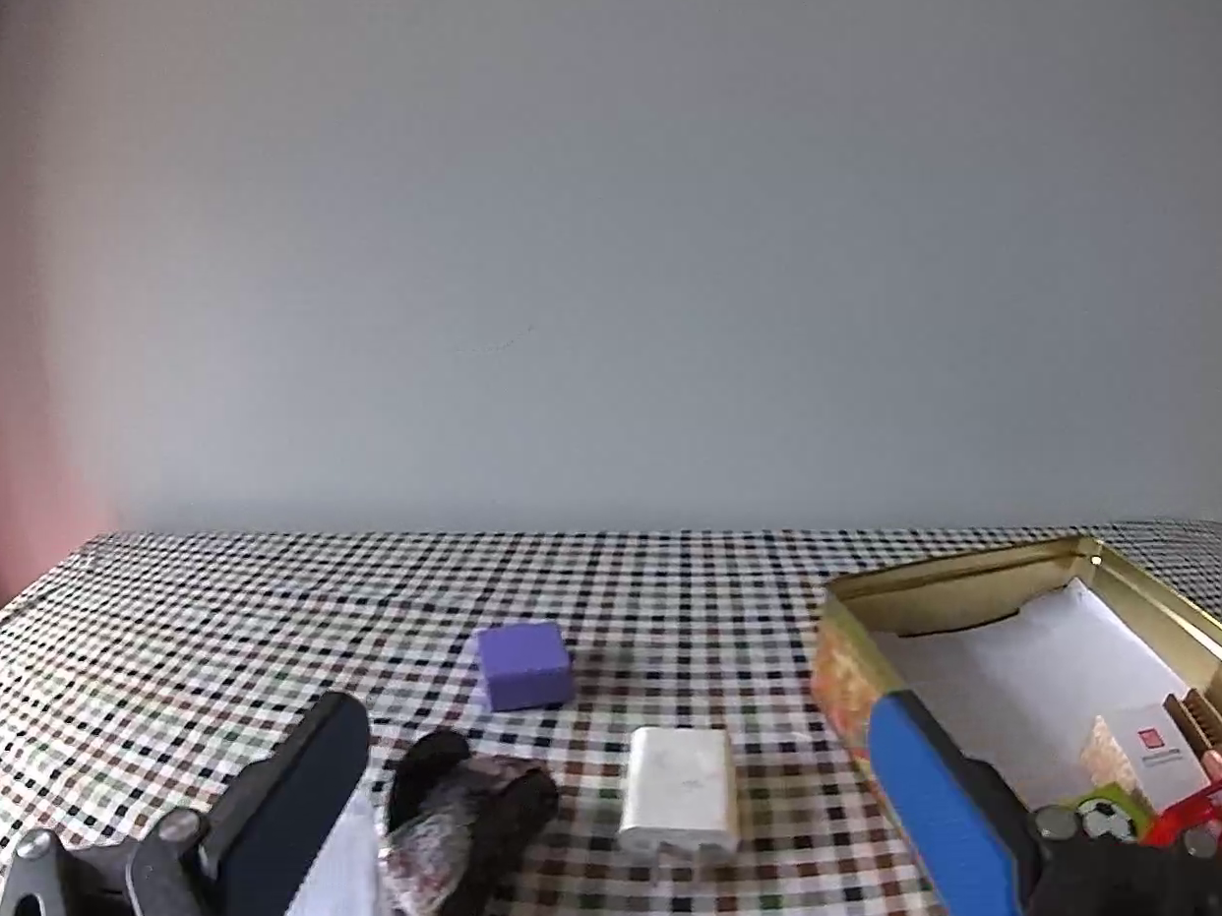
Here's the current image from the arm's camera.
I'm curious how wide the purple cube is. In inches, please. Answer in JSON.
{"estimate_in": 1.5}
I'd like the distance from the camera to the purple cube. In inches, please. Answer in JSON.
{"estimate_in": 9.8}
